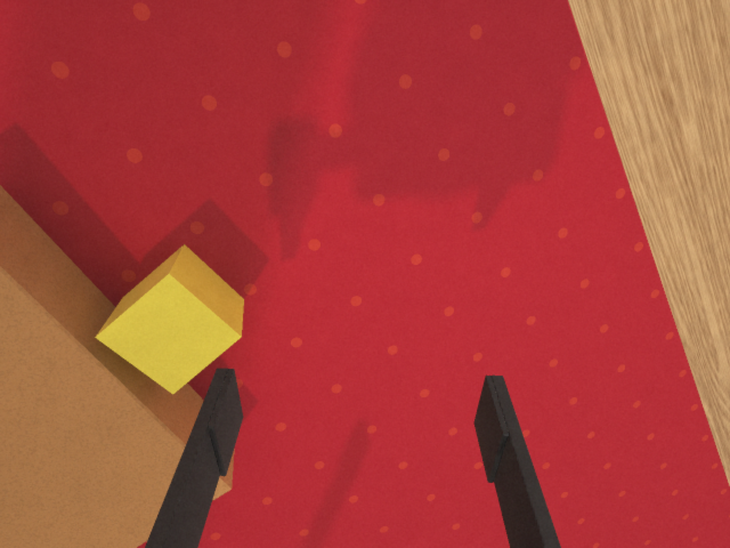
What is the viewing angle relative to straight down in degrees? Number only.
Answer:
25
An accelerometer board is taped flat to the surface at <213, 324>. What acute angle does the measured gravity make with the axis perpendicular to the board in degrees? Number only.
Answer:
0
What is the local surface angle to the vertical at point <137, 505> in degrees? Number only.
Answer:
90
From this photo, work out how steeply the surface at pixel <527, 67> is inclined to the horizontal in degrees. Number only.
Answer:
0
